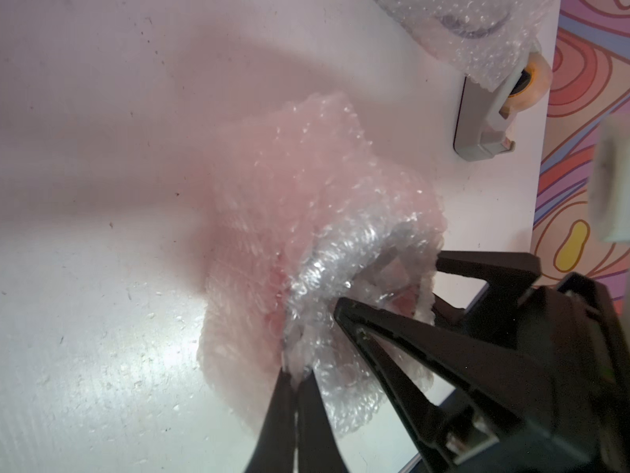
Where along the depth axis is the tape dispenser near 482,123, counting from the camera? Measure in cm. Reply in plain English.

Looking through the camera, the tape dispenser near 482,123 is about 29.3 cm away.

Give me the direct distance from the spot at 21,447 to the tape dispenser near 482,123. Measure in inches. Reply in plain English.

In the real scene, the spot at 21,447 and the tape dispenser near 482,123 are separated by 16.5 in, point to point.

